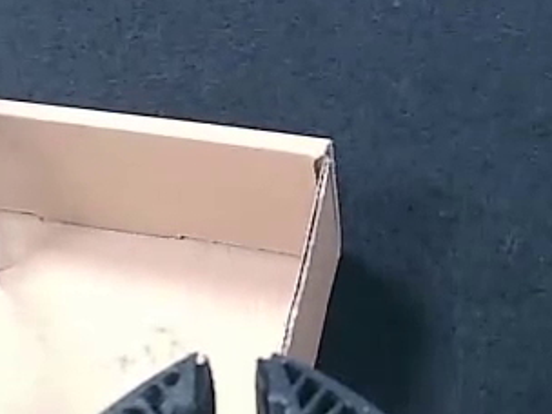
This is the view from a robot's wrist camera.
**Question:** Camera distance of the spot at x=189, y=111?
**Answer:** That's 0.284 metres.

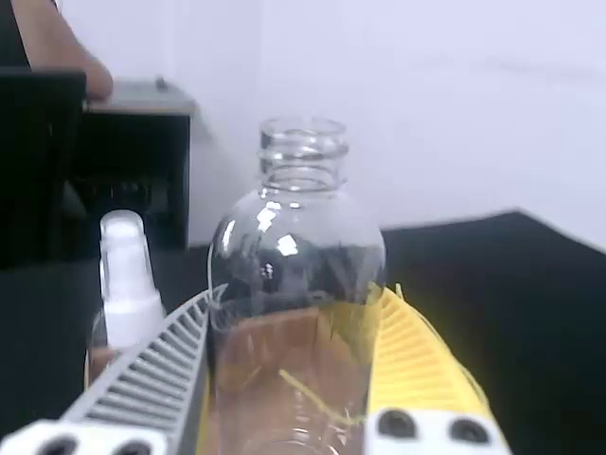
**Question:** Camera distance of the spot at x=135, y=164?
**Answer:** That's 1.770 metres.

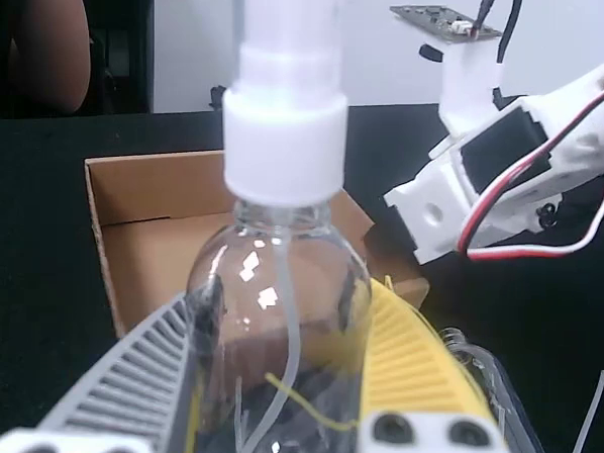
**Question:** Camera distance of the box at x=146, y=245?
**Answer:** That's 0.336 metres.

